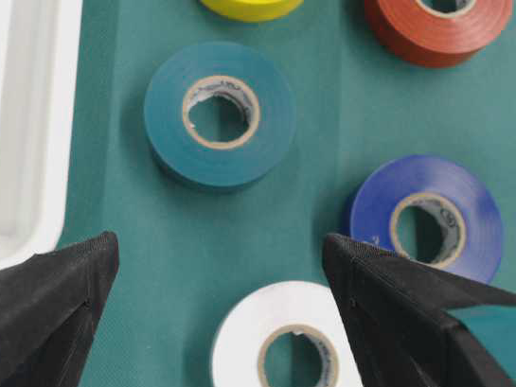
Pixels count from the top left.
what's the real distance the white roll near (292, 307) to the red-orange roll near (431, 38)
Tell me briefly. -> Going straight from the white roll near (292, 307) to the red-orange roll near (431, 38) covers 0.152m.
How wide is the blue roll near (230, 71), so I know how far to open the claw? Tell me briefly. -> The real-world width of the blue roll near (230, 71) is close to 0.071m.
please estimate depth for the red-orange roll near (431, 38)
Tell me briefly. -> The distance between the lens and the red-orange roll near (431, 38) is 0.299m.
